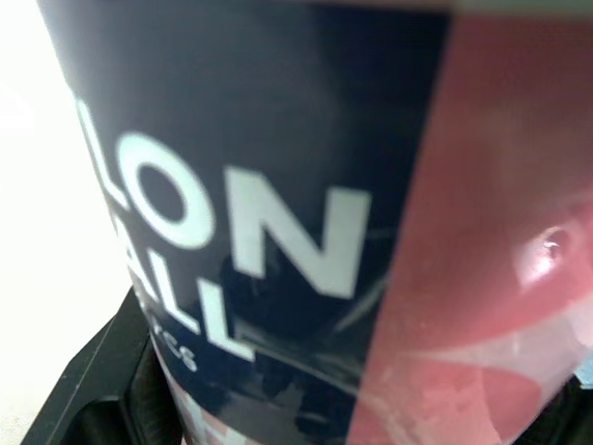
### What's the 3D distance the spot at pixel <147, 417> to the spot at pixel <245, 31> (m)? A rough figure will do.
0.06

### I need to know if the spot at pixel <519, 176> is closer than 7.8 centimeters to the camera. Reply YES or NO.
YES

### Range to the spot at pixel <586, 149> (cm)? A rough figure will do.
4

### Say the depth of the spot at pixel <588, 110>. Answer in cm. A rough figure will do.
4

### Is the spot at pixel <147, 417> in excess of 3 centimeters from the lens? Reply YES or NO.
YES

